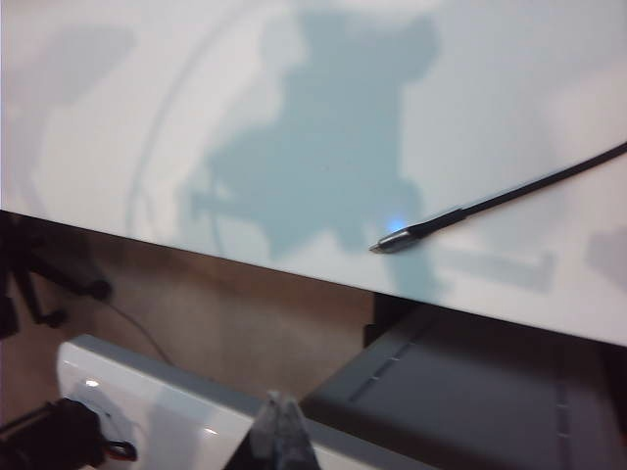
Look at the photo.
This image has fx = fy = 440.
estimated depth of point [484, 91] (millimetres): 193
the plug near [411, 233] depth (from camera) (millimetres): 218
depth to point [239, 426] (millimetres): 334
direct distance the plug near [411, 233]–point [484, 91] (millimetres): 71
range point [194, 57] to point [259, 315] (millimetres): 1151
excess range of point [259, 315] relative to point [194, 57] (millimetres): 1089
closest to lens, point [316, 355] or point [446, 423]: point [446, 423]
